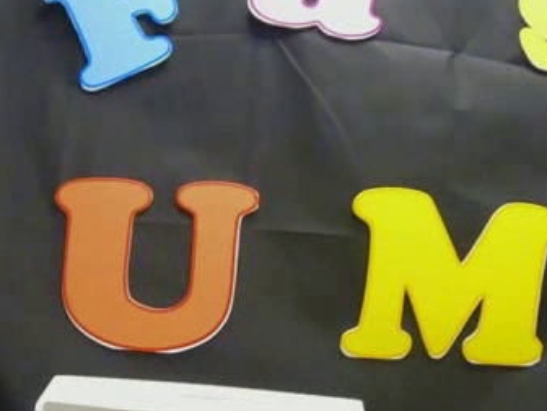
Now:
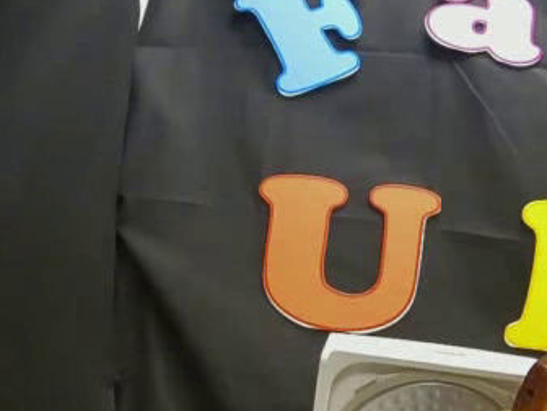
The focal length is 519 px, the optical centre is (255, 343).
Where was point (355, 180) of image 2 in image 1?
[162, 179]
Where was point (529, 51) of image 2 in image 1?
[367, 23]
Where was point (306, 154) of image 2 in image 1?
[109, 154]
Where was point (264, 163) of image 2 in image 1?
[63, 168]
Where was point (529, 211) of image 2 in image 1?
[362, 201]
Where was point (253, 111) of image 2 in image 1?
[54, 111]
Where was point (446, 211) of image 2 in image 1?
[265, 207]
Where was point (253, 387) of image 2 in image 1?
out of view
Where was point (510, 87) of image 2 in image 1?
[341, 63]
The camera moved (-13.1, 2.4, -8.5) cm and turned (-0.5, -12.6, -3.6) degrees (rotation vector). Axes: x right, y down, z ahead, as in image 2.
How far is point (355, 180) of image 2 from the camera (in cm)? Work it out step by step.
Same point in image 1: (162, 179)
Lens distortion: too large to triangulate
Depth ≈ 83.0 cm
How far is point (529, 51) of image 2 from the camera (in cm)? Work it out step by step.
Same point in image 1: (367, 23)
Lens distortion: too large to triangulate
Depth ≈ 68.7 cm
